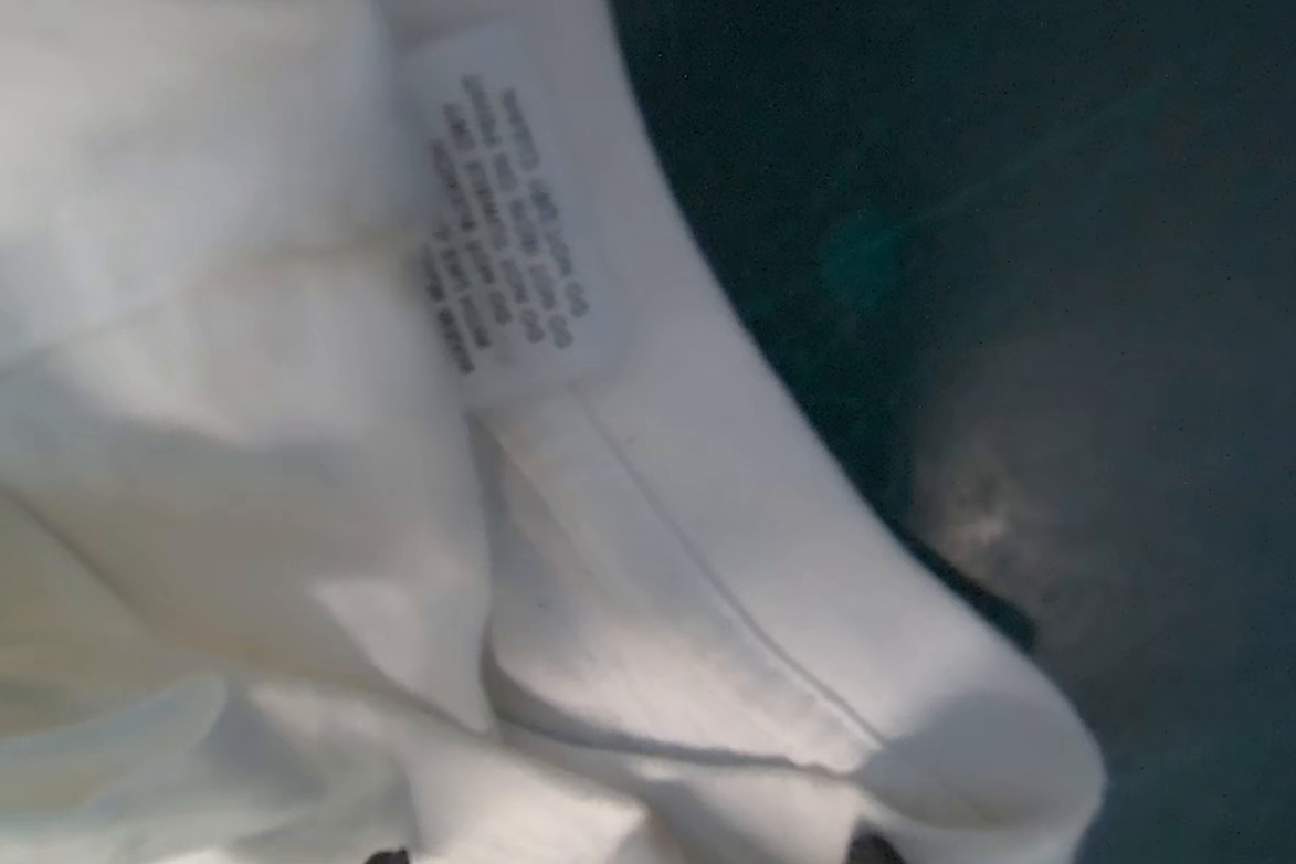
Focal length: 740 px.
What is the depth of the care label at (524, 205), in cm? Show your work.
Physical size ≈ 1.5 cm
Opposite edges: (429, 230), (586, 190)
Apparent size = √((586 − 429)² + (230 − 190)²) = 162 px
Distance from the camera = focal length × physical size / apparent size = 740 × 1.5 / 162 = 6.9 cm
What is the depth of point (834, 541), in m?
0.08
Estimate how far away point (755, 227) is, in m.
0.07
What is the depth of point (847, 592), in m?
0.08
